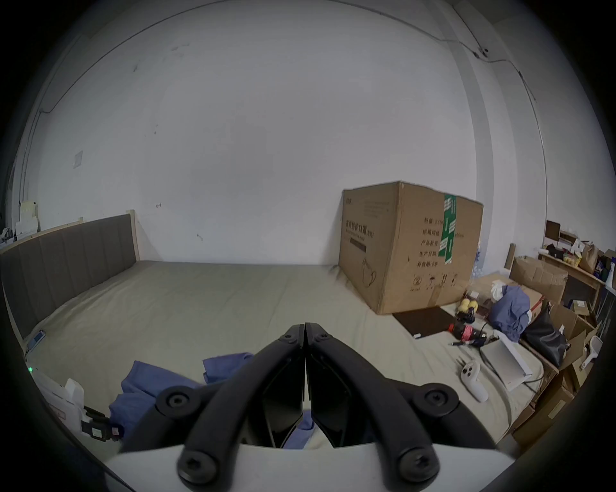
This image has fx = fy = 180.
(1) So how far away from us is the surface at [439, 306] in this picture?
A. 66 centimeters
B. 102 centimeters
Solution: A
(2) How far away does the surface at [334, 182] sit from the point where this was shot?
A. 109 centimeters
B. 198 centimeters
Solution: A
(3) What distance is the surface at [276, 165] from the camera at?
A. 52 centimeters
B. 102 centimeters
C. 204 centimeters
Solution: B
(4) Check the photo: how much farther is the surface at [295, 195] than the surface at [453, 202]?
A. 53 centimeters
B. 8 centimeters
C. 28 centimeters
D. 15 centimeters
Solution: A
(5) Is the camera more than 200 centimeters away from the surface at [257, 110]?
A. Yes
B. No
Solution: B
